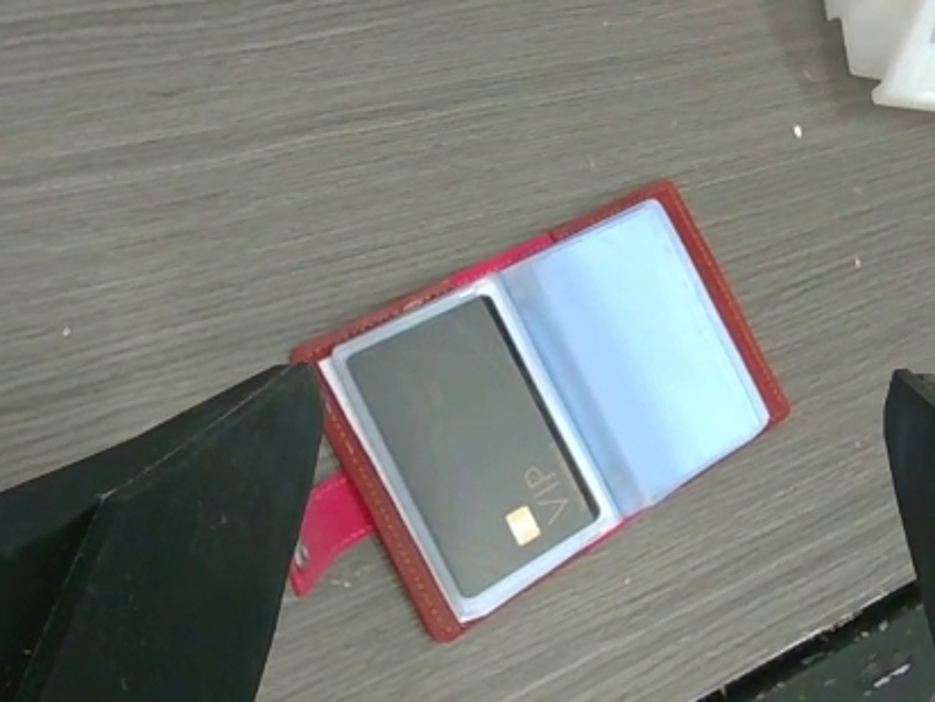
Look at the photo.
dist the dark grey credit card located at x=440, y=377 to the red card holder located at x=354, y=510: 49mm
